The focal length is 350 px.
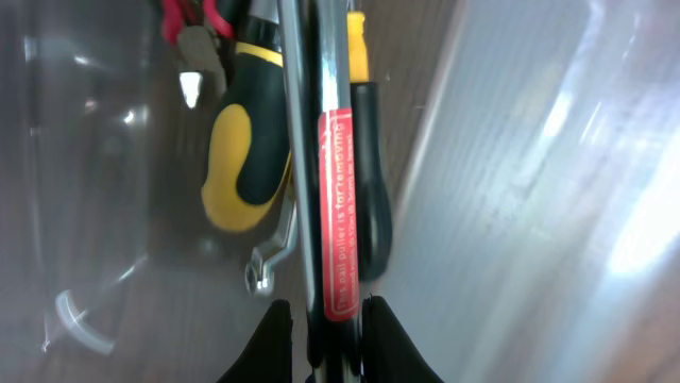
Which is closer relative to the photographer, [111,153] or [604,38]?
[604,38]

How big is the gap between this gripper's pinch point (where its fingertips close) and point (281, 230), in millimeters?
62

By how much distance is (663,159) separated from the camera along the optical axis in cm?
13.5

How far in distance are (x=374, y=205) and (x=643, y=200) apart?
113mm

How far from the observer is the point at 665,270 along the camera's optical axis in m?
0.148

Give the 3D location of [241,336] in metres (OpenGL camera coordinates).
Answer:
(-0.051, -0.074, -0.175)

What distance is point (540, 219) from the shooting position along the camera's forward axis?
14.6 centimetres

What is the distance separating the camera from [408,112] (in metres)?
0.137

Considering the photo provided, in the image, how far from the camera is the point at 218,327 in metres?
0.174

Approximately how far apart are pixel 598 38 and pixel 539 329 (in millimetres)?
126

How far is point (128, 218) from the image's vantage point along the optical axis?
161 millimetres

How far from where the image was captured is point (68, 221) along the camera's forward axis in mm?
164

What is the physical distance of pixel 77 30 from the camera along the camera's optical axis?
138 mm

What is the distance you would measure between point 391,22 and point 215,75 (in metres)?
0.071

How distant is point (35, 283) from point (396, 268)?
18.3cm

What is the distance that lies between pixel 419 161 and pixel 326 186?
3.11 inches

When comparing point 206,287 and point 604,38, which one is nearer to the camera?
point 604,38

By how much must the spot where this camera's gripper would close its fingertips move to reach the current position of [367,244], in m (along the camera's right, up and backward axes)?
(0.010, 0.014, -0.033)

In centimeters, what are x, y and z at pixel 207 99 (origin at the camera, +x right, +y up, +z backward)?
(-5.5, 3.8, -14.1)

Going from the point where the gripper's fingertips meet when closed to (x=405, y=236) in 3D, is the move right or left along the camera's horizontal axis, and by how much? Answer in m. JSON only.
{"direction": "right", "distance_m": 0.029}

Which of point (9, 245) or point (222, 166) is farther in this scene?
point (9, 245)

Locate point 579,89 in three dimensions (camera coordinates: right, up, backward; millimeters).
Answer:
(90, 39, -130)

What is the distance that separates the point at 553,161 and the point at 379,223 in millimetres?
76

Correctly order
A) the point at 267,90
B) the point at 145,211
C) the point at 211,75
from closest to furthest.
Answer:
the point at 267,90 < the point at 211,75 < the point at 145,211

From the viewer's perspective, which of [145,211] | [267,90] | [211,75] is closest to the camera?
[267,90]

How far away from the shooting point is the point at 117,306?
0.176 meters

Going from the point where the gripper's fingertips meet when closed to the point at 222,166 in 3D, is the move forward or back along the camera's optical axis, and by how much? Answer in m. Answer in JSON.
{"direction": "forward", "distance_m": 0.028}
